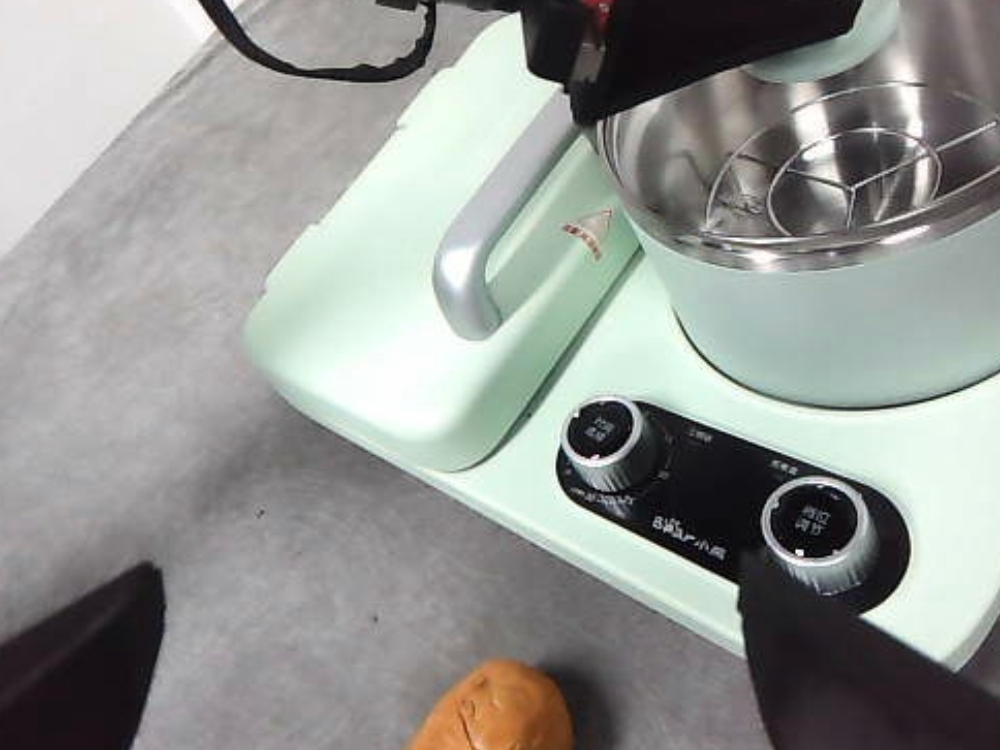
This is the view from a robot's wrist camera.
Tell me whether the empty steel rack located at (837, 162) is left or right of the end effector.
Right, as far as I can tell.
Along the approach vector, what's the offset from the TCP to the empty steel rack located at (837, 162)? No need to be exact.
Roughly 23 cm ahead of the tips.
